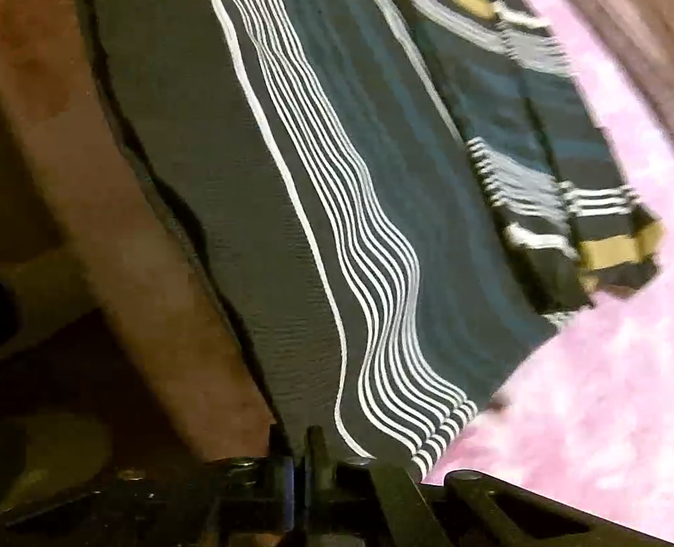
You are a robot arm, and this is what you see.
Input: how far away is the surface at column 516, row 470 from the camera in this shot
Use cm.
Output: 33 centimetres.
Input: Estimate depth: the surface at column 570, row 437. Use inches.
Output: 15 inches.
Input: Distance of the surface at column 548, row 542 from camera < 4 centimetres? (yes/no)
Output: No.
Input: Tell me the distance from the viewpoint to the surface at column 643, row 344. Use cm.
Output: 49 centimetres.
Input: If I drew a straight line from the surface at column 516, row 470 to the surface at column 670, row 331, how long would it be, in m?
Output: 0.37 metres.
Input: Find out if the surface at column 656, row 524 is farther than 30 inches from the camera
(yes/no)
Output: No.
